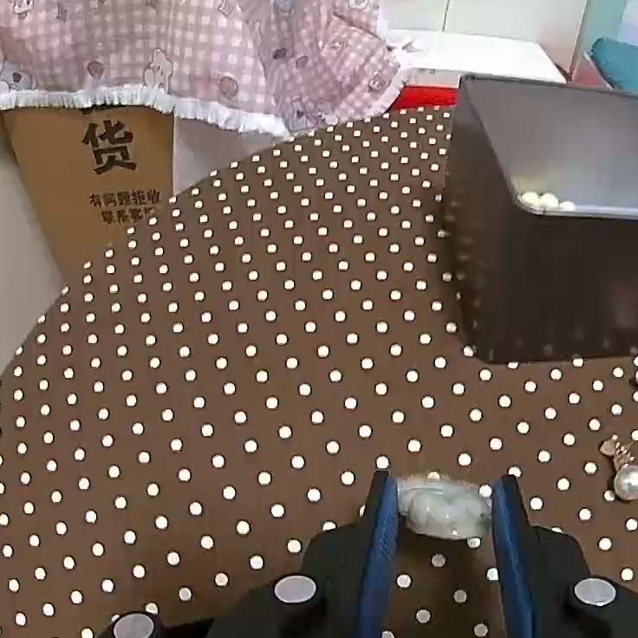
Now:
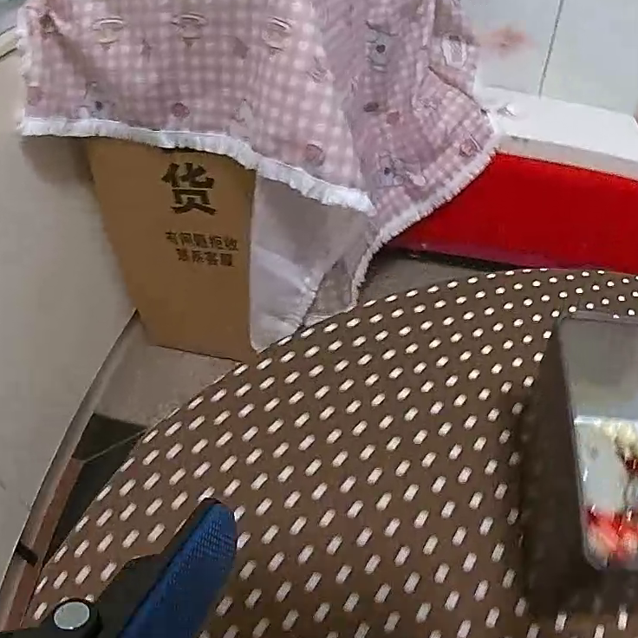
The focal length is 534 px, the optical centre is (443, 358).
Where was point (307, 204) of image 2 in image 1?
[224, 136]
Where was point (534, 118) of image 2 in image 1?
[439, 51]
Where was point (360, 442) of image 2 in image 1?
[290, 234]
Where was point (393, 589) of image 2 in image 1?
[334, 345]
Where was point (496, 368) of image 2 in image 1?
[415, 172]
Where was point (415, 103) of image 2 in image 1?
[322, 45]
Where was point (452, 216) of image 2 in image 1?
hidden
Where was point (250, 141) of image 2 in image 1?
[165, 86]
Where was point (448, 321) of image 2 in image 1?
[366, 143]
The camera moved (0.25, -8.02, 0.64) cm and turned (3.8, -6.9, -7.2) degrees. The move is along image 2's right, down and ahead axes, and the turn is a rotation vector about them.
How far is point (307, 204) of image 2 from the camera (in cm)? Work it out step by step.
In image 1: (224, 136)
Lens distortion: too large to triangulate
Estimated depth ≈ 74.9 cm
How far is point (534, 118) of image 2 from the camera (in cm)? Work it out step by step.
In image 1: (439, 51)
Lens distortion: too large to triangulate
Estimated depth ≈ 115.8 cm
